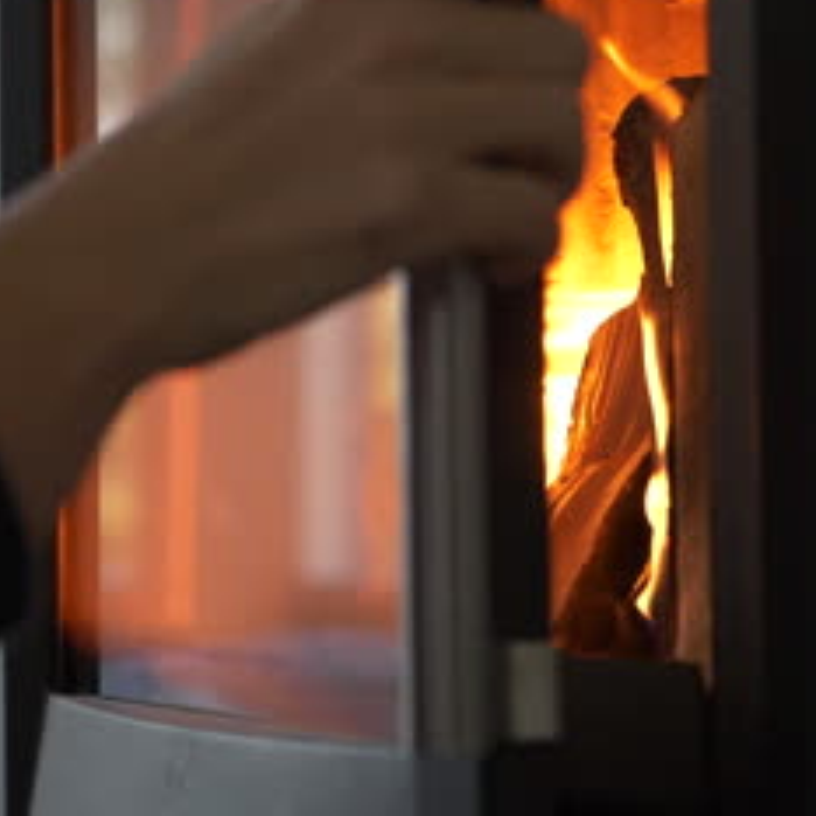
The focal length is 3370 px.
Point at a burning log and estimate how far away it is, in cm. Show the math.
Position in the image: (625, 432)
Endpoints: (604, 649), (674, 82)
Size in the image = sqrt((674 - 604)^2 + (649 - 82)^2) = 571 px
Physical size ≈ 21.0 cm
Distance from the camera = focal length * physical size / size in the image = 3370 * 21.0 / 571 = 123.9 cm
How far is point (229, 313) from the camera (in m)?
0.87
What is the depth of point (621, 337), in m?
1.24
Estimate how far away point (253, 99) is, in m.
0.87
